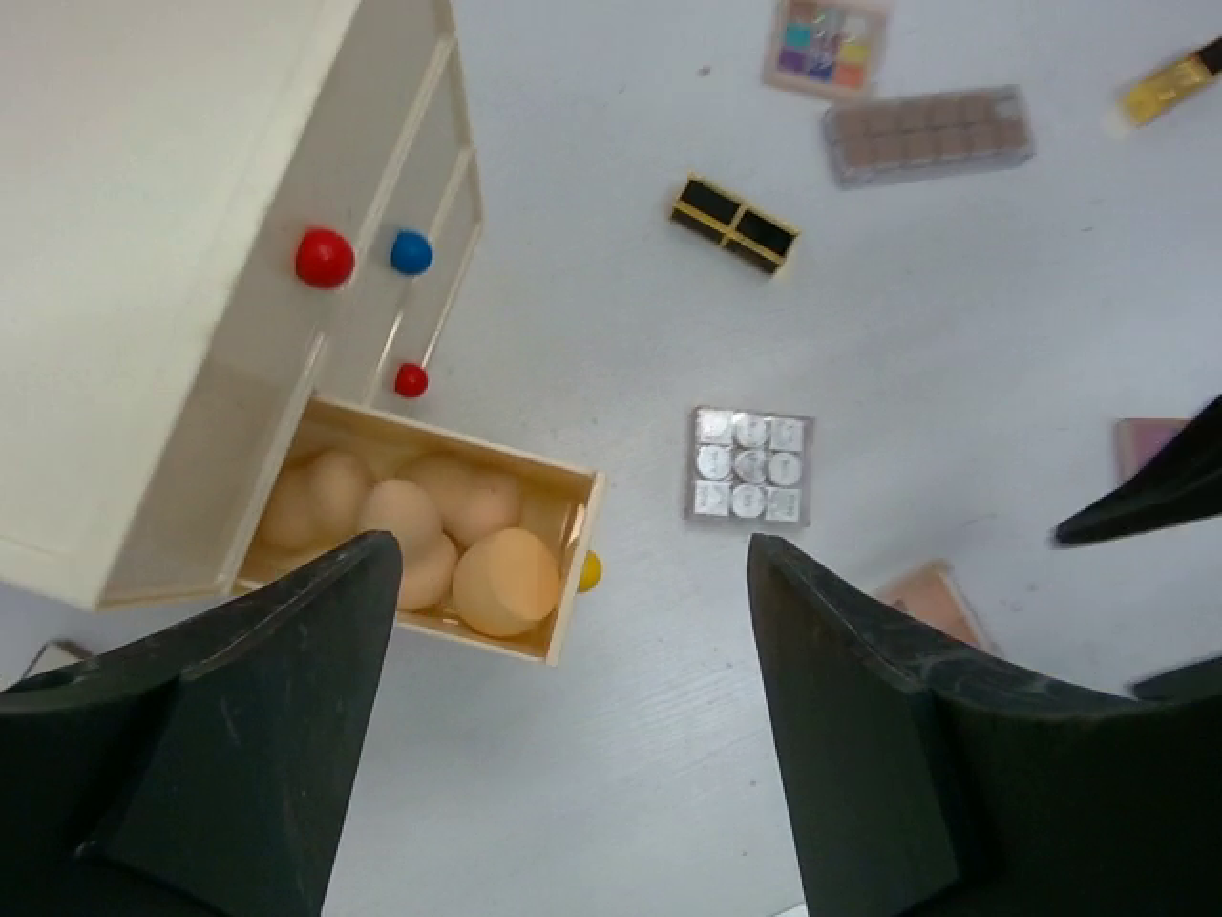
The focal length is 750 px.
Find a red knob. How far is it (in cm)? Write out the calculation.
Location: (325, 253)
Edges: (296, 257), (354, 257)
Size in pixels = 354 - 296 = 58 px
True size ≈ 1.8 cm
Depth = focal length * true size / size in pixels = 750 * 1.8 / 58 = 23.3 cm
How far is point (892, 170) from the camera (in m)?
0.481
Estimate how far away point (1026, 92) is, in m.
0.508
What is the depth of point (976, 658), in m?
0.086
